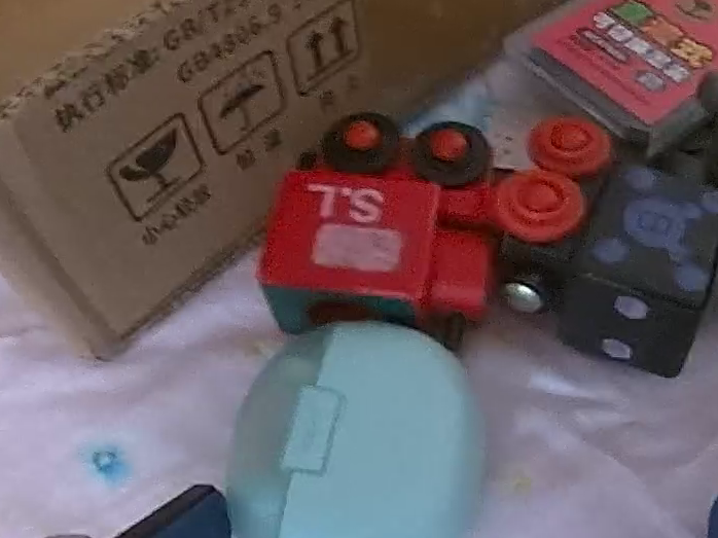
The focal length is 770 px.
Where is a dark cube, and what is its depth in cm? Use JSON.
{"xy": [647, 260], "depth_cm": 15.0}
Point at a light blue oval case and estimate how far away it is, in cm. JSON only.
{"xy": [359, 466], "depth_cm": 13.5}
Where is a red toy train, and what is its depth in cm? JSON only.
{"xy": [369, 240], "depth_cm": 15.8}
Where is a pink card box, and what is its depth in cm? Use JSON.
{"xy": [657, 44], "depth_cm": 20.2}
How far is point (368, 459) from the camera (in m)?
0.136
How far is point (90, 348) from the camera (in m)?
0.163
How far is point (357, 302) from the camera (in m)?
0.156
